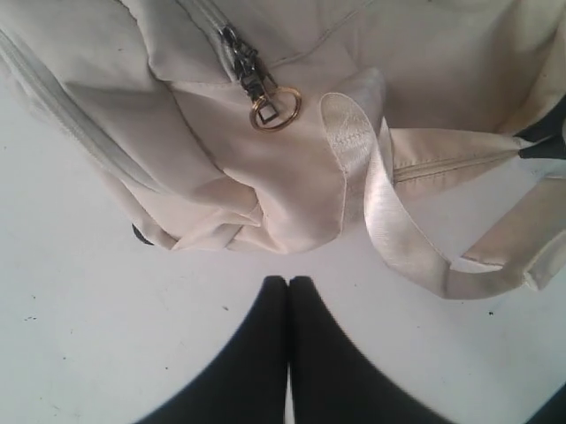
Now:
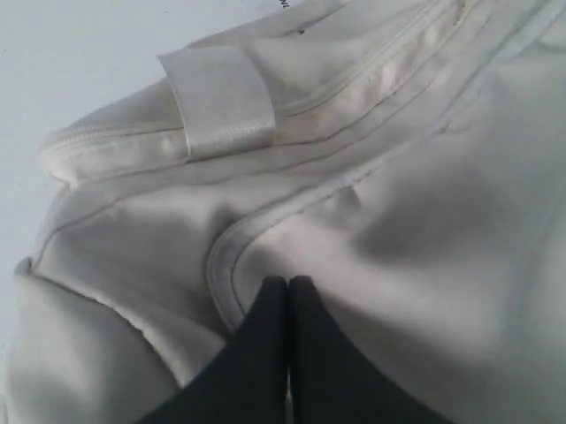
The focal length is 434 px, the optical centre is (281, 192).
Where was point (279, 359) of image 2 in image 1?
on the gripper
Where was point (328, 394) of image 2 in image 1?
on the gripper
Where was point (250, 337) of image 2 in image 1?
on the gripper
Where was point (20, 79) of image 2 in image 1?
out of view
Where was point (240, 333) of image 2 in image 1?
on the gripper
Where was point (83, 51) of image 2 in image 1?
out of view
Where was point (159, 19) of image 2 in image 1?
out of view
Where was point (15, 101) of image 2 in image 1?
out of view
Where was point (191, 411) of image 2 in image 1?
on the gripper
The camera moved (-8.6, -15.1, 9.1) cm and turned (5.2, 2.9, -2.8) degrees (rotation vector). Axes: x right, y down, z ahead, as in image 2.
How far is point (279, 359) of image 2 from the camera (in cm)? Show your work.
Match in image 1: it moves with the camera, so can't triangulate
Depth by eye: about 8.1 cm
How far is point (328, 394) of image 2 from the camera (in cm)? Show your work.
Match in image 1: it moves with the camera, so can't triangulate
Depth by eye: about 6.6 cm
